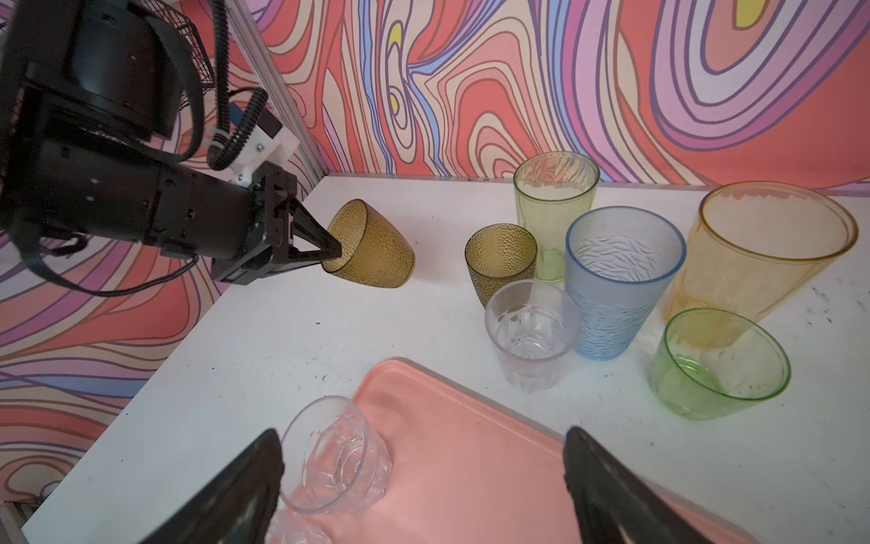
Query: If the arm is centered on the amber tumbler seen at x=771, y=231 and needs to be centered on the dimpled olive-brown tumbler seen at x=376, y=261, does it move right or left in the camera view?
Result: left
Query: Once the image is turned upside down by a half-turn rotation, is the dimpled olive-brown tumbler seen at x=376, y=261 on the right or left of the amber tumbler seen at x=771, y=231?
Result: right
